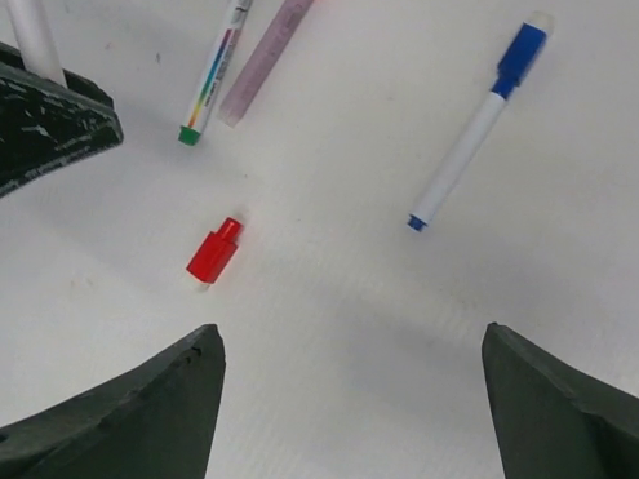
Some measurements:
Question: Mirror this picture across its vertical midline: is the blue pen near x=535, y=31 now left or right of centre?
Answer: left

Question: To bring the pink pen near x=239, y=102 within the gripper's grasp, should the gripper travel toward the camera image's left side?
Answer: yes

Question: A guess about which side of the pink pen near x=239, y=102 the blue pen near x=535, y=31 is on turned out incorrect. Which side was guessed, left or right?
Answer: left

